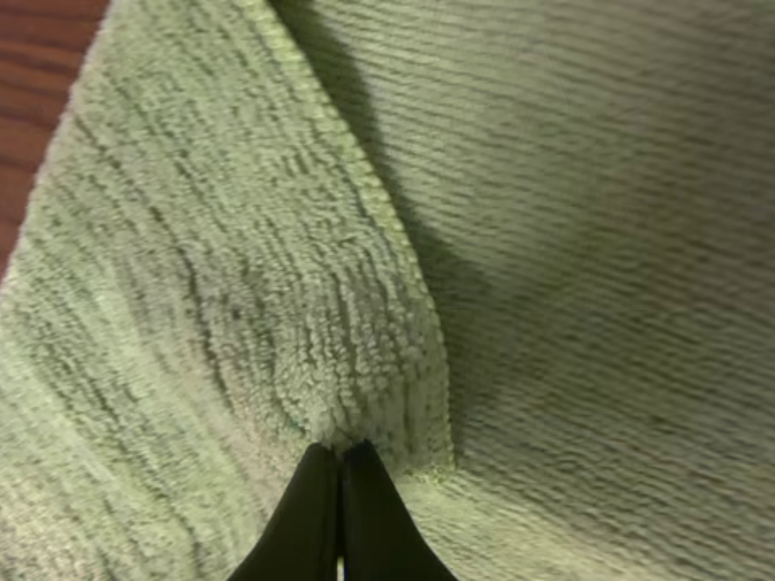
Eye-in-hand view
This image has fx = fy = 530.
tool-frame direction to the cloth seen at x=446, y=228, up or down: Up.
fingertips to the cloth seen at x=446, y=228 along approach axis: 2 centimeters.
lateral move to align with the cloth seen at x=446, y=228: Right by 2 centimeters.
